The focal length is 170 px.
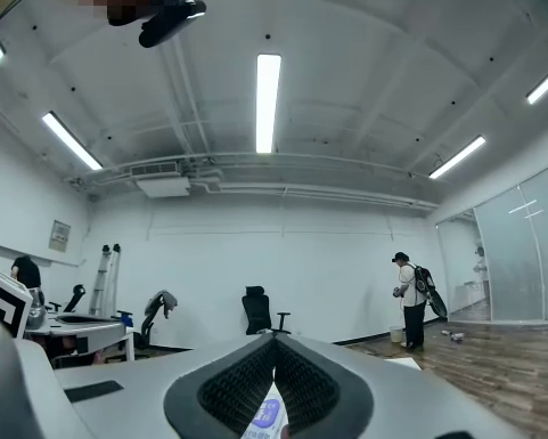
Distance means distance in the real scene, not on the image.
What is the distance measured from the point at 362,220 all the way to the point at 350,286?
4.565ft

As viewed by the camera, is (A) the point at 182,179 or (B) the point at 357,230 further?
(B) the point at 357,230

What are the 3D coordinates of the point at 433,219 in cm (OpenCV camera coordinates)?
(406.1, -15.6, 346.1)

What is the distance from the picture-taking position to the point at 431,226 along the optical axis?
138.99 inches

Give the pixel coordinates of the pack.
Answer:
(262,422)

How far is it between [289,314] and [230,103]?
3.24 meters

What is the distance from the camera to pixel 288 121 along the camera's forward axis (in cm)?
269.1

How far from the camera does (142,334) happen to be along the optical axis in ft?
5.26

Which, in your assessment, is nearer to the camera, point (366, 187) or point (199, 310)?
point (199, 310)

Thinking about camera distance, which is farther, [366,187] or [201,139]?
[366,187]

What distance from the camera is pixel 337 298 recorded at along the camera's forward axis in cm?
267.5

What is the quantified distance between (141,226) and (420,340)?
5267 mm

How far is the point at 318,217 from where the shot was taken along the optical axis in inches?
127.22

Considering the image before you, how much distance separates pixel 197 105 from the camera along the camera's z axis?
2194 mm

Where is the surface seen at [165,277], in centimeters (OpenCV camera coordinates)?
(-184.8, 93.0, 251.4)

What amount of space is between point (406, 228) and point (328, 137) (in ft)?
8.75

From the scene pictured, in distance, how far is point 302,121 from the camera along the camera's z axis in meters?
2.68

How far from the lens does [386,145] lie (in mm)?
2981
